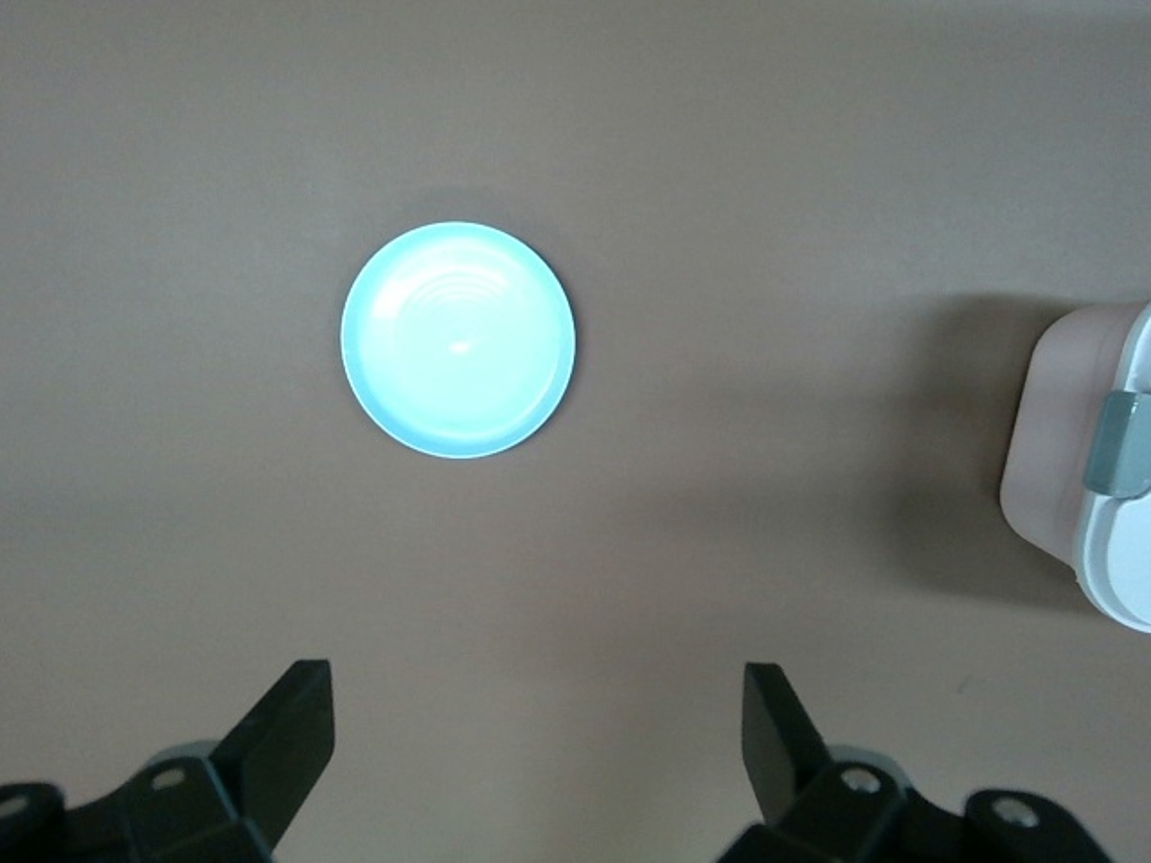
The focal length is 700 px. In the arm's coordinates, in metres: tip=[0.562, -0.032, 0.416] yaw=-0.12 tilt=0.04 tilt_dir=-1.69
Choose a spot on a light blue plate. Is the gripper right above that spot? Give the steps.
Light blue plate: at (457, 333)
Where the gripper would land: (569, 451)
Error right in the picture: about -0.088 m
Error up in the picture: about 0.099 m
Picture right, in the arm's axes = (cos(yaw), sin(yaw)) = (cos(-0.12), sin(-0.12)) = (0.993, -0.120)
Picture up, in the arm's axes = (-sin(yaw), cos(yaw)) = (0.120, 0.993)
Move = error right * picture right + error up * picture up = -0.088 * (0.993, -0.120) + 0.099 * (0.120, 0.993) = (-0.076, 0.109) m
Goal = tip + move = (0.562, -0.032) + (-0.076, 0.109) = (0.486, 0.077) m
Distance to move = sqrt((-0.076)^2 + 0.109^2) = 0.133 m
Lined up (within 0.02 m)? 0.133 >= 0.02, so no
